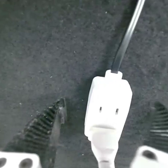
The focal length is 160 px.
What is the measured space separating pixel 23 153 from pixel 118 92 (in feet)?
0.224

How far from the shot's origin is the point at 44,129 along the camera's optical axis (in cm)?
9.6

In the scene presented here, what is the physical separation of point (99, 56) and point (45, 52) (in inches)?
1.56

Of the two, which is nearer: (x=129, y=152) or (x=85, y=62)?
(x=85, y=62)

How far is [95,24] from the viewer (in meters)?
0.107

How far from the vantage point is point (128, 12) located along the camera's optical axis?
10.4cm

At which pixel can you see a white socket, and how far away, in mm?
(109, 98), 111 mm

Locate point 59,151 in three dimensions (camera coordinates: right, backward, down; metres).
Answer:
(-0.025, -0.167, 0.070)

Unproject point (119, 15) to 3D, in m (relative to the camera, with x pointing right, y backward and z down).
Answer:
(0.023, -0.105, -0.045)

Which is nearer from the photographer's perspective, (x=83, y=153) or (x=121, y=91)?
(x=121, y=91)

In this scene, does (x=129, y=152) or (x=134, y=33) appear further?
(x=129, y=152)

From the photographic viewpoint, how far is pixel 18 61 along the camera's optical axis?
0.119 m

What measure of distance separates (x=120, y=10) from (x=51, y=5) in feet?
0.146

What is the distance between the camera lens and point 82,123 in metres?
0.150

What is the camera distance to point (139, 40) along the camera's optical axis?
4.44 inches

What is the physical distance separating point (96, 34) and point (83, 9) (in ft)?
0.060

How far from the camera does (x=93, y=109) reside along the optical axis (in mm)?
112

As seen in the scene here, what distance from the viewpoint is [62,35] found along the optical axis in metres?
0.110
